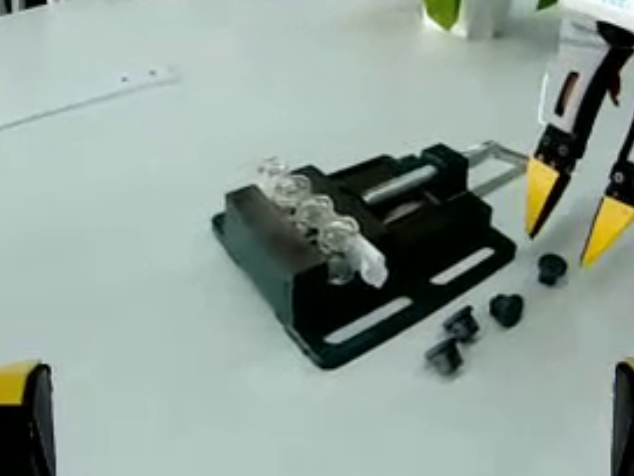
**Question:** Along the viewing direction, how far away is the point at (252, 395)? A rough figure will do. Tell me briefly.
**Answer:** From the lens, the point at (252, 395) is about 22cm away.

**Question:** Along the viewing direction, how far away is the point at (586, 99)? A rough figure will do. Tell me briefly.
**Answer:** From the lens, the point at (586, 99) is about 24cm away.

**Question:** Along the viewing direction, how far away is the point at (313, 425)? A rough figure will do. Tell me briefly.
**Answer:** From the lens, the point at (313, 425) is about 21cm away.

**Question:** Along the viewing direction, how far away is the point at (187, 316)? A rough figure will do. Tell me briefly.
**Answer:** From the lens, the point at (187, 316) is about 26cm away.

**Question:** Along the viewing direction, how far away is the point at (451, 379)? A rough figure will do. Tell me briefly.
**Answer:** From the lens, the point at (451, 379) is about 23cm away.

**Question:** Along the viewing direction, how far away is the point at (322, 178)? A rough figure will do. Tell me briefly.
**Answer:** From the lens, the point at (322, 178) is about 29cm away.

